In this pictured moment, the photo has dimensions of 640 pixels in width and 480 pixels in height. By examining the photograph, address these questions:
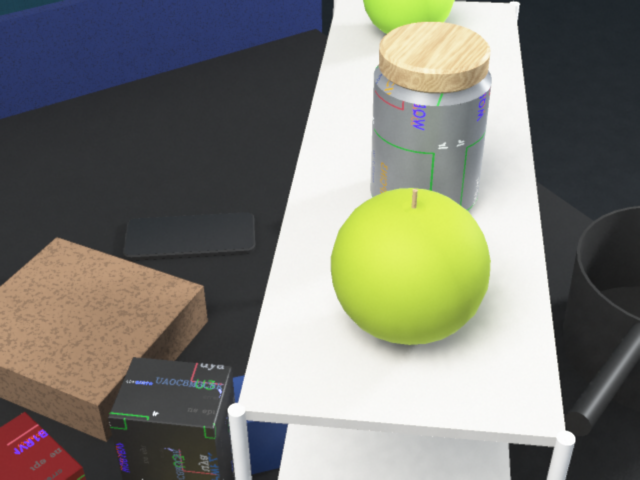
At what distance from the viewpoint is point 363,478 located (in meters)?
0.62

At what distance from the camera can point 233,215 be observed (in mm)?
1145

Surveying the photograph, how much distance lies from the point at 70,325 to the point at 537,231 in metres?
0.55

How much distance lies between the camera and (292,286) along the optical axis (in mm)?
513

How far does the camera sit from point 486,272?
0.45m

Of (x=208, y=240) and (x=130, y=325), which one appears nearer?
(x=130, y=325)

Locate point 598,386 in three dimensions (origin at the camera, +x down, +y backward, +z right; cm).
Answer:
(12.0, -74.3, 22.8)

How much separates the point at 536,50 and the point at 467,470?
2.65 meters

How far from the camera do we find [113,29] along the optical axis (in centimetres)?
137.3

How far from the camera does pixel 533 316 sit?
0.49 m

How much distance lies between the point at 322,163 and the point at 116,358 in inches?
15.03

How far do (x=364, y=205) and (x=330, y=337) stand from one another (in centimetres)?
7.5

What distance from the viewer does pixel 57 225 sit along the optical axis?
3.758ft

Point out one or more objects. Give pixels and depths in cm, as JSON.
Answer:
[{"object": "box", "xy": [88, 330], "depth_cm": 92.0}]

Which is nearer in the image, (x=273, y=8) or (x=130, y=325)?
(x=130, y=325)

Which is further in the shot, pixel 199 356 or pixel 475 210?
pixel 199 356

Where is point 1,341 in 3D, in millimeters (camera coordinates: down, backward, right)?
(102, -909, -319)

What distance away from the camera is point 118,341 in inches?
35.71
